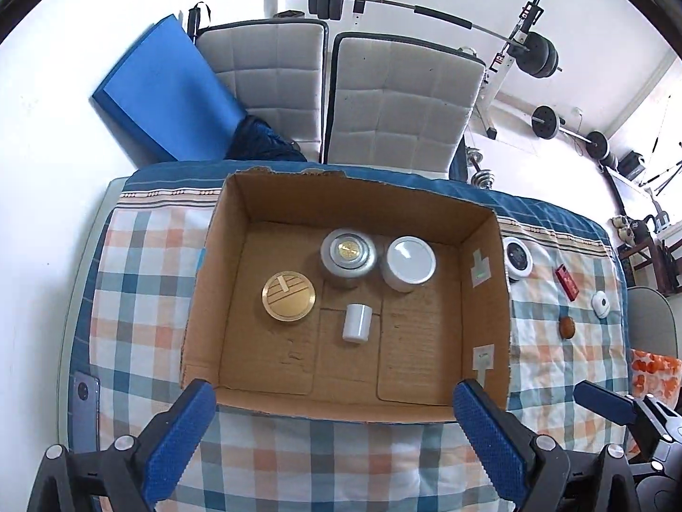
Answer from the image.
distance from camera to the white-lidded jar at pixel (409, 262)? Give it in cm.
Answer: Its depth is about 35.4 cm.
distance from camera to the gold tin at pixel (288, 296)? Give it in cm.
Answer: Its depth is about 34.4 cm.
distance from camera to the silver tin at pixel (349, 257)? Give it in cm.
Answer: Its depth is about 33.8 cm.
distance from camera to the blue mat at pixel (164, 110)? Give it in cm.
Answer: Its depth is about 46.5 cm.
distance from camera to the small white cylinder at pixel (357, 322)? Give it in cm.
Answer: Its depth is about 34.8 cm.
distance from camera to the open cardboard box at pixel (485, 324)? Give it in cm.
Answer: Its depth is about 32.3 cm.
